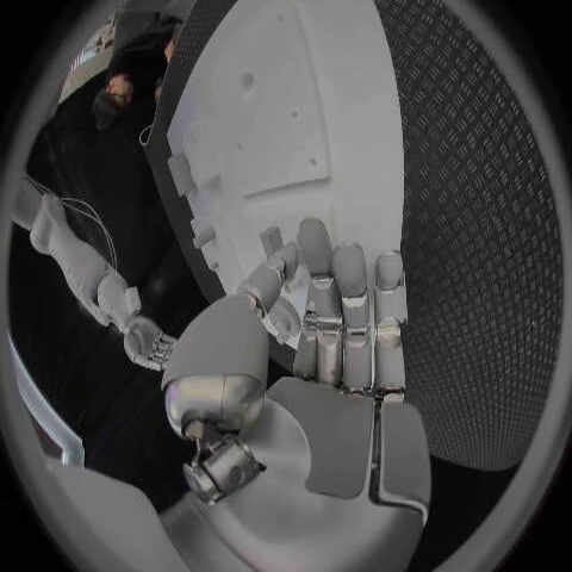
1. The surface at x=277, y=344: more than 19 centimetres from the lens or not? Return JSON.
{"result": true}
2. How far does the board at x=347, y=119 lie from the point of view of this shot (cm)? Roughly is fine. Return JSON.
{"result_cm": 8}
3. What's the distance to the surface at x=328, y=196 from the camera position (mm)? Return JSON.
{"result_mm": 118}
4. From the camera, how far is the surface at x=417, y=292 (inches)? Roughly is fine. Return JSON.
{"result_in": 4}
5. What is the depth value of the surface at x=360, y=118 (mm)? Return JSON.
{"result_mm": 76}
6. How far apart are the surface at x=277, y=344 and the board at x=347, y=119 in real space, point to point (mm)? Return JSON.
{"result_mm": 349}
